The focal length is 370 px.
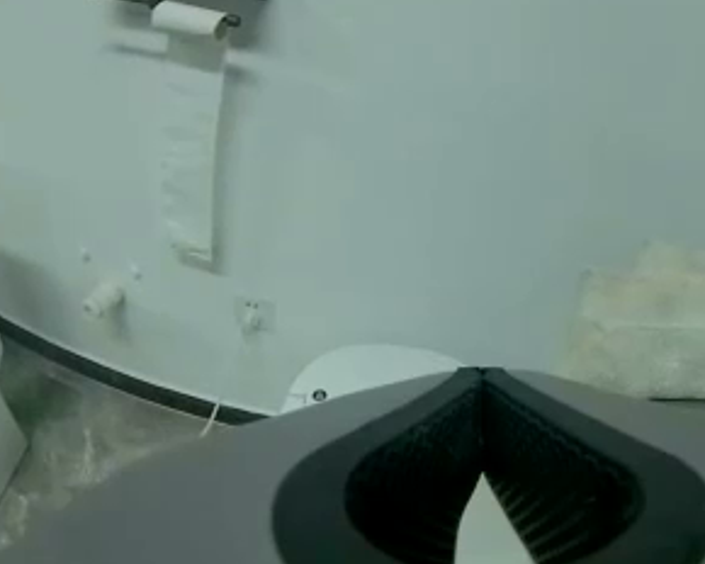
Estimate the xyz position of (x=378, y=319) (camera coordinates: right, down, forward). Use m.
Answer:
(0.049, 0.076, 0.754)

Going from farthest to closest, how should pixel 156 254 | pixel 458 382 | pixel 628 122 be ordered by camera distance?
pixel 156 254 → pixel 628 122 → pixel 458 382

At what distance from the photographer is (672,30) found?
0.342m

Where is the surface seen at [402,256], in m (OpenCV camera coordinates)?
(0.088, -0.045, 0.664)

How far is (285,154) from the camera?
0.600 metres

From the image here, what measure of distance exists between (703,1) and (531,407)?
72.9 cm

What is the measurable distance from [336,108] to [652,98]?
53.4 cm

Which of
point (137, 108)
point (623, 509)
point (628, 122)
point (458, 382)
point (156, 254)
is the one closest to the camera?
point (623, 509)

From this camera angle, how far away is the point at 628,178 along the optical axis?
49.9cm

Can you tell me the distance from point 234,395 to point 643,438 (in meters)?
1.012

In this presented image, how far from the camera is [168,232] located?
0.661 meters

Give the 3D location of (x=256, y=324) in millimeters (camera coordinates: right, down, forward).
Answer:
(-202, 91, 818)

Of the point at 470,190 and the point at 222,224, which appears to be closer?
the point at 470,190

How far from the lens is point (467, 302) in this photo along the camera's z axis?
2.285 ft

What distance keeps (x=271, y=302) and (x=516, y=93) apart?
0.606 metres

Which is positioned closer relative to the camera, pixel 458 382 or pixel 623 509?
pixel 623 509

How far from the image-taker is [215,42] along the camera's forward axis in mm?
471

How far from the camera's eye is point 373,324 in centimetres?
76.4

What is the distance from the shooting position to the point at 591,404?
82 millimetres

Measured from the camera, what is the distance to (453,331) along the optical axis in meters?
0.743

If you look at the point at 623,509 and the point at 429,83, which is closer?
the point at 623,509

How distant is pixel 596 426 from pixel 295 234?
25.24 inches

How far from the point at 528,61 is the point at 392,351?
0.552 meters
